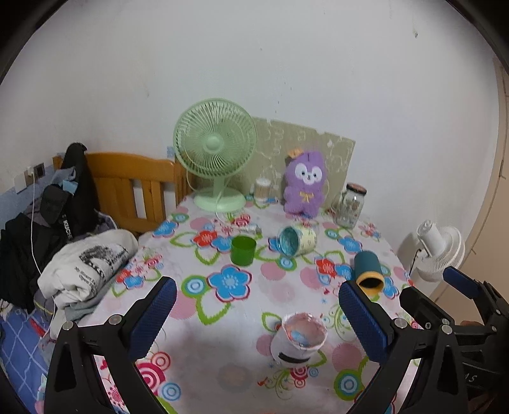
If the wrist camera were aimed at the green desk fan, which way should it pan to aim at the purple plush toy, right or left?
Right.

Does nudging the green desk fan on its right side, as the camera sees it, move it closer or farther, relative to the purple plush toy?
Farther.

